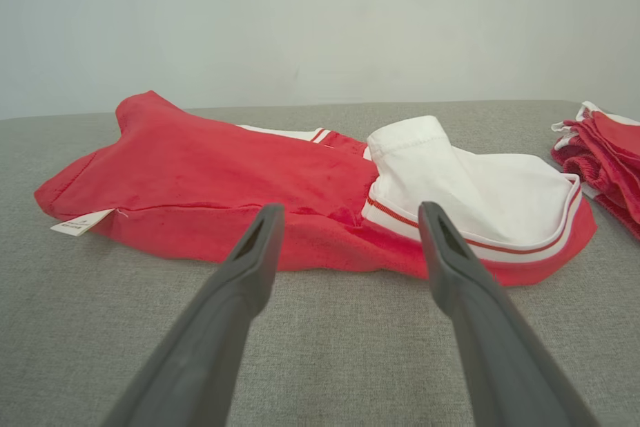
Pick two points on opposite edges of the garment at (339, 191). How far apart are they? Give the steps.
Real size ~ 40.7 cm
Opposite edges: (66, 167), (591, 214)
Size in the image = sqrt((591 - 66)**2 + (214 - 167)**2) = 527 px
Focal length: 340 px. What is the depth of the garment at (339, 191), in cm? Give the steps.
Distance = focal length * real size / size in the image = 340 * 40.7 / 527 = 26.3 cm
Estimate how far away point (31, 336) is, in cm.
20.2
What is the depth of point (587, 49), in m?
0.572
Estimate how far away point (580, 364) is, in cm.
18.5
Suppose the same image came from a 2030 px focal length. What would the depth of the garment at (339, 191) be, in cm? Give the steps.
Distance = focal length * real size / size in the image = 2030 * 40.7 / 527 = 156.8 cm
